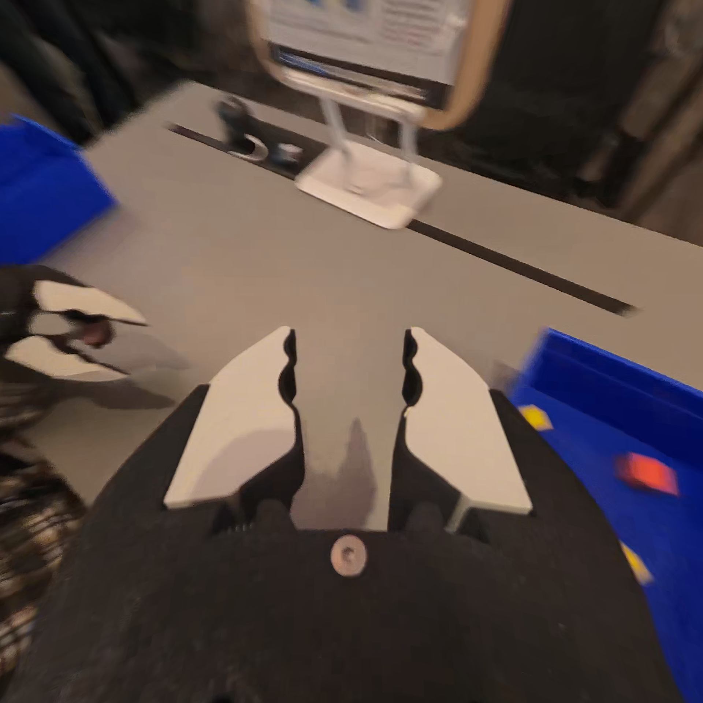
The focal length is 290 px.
Comparing the spot at (x=601, y=269) with the spot at (x=553, y=178), the nearer to the camera is the spot at (x=601, y=269).
The range from the camera to the spot at (x=293, y=422) is 0.08 m.
Measured from the camera, the farther of the spot at (x=633, y=120) and the spot at (x=482, y=508) is the spot at (x=633, y=120).
